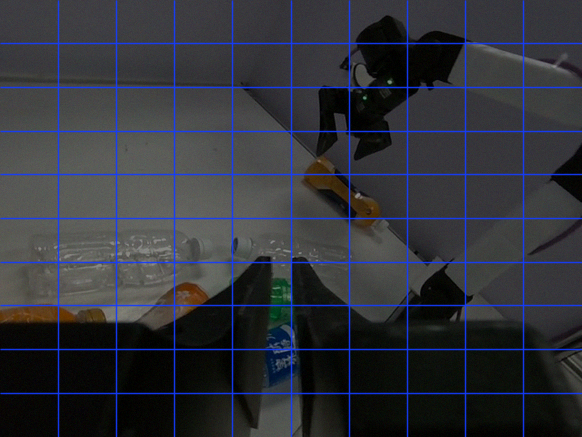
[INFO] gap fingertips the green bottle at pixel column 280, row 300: 336 millimeters.
